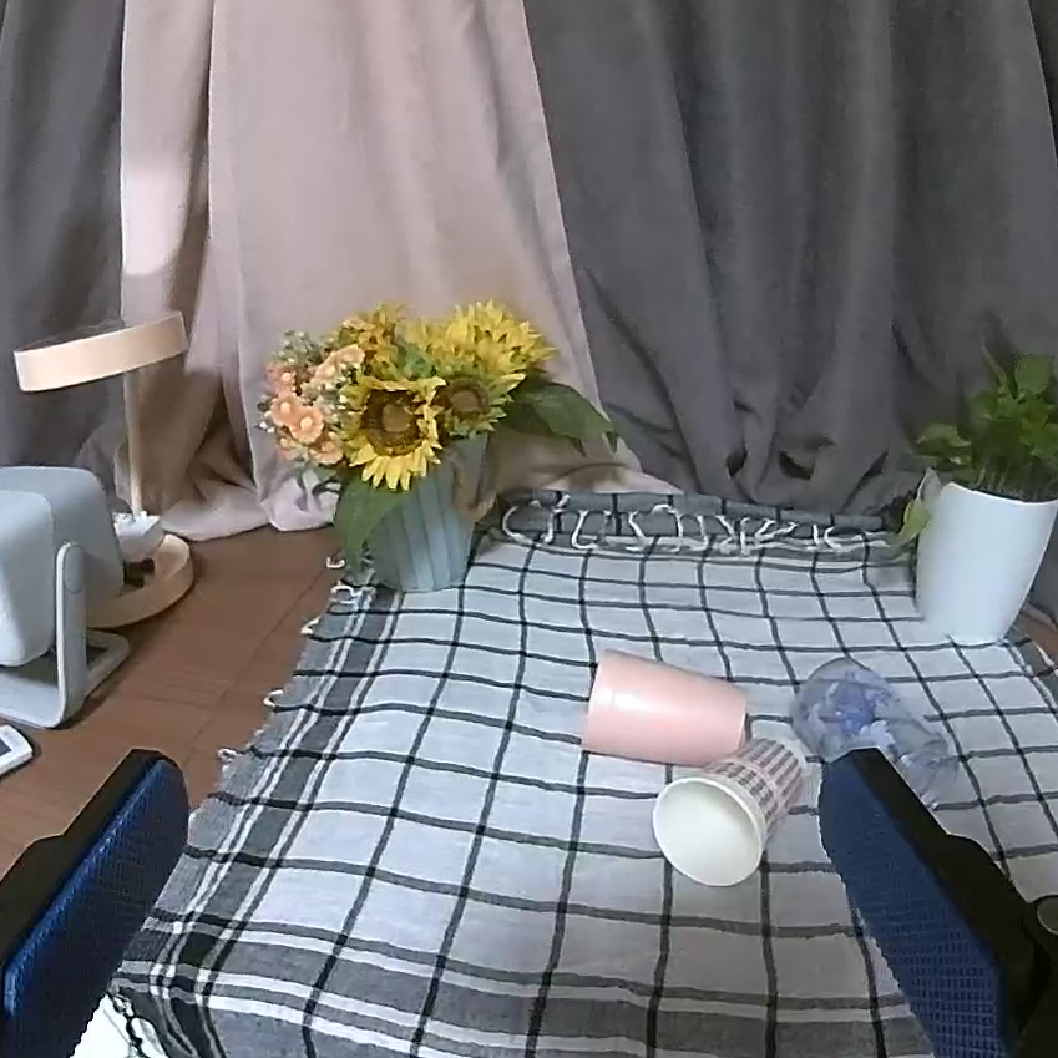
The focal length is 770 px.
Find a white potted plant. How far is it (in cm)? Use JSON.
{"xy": [986, 505], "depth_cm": 57.5}
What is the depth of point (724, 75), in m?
0.605
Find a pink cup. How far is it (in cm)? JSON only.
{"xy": [647, 713], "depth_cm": 49.3}
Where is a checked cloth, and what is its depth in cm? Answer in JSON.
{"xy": [425, 915], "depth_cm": 39.9}
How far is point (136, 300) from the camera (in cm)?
78.5
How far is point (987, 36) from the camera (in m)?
0.502
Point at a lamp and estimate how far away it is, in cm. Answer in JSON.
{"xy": [114, 347], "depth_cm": 59.9}
